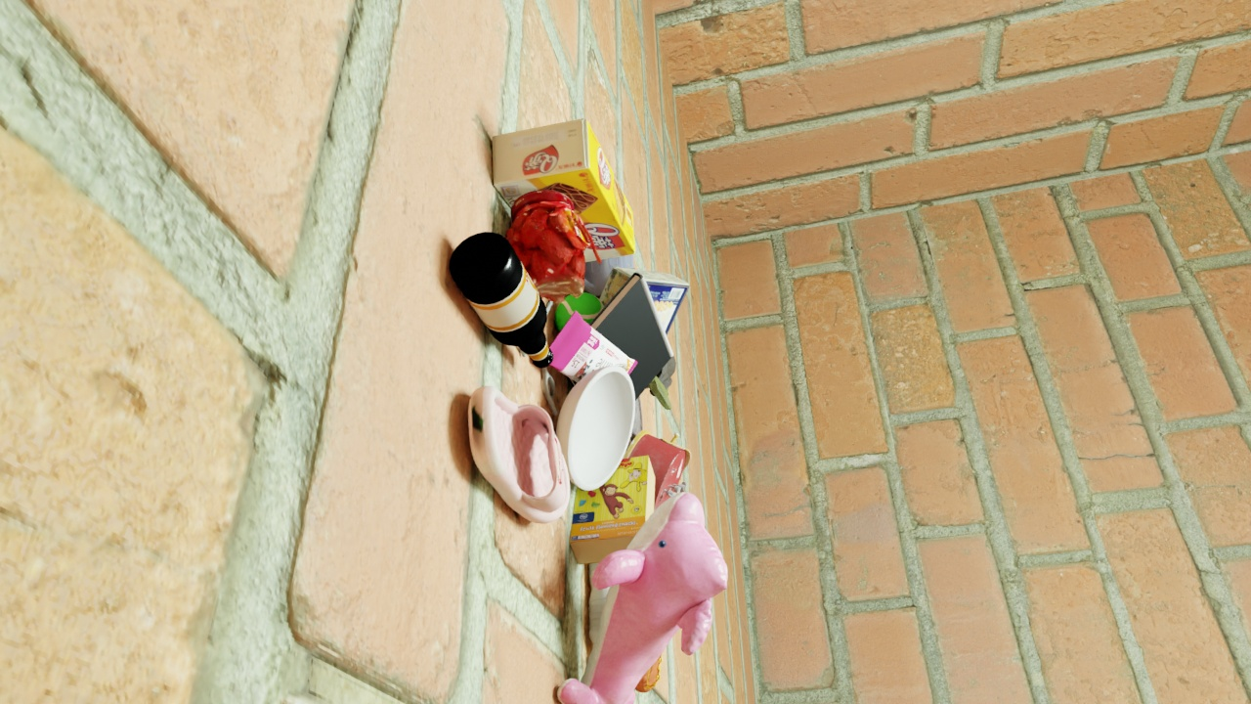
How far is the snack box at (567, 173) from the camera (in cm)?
104.8
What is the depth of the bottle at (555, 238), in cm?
95.5
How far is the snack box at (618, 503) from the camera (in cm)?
107.8
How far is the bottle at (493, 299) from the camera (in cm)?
85.3
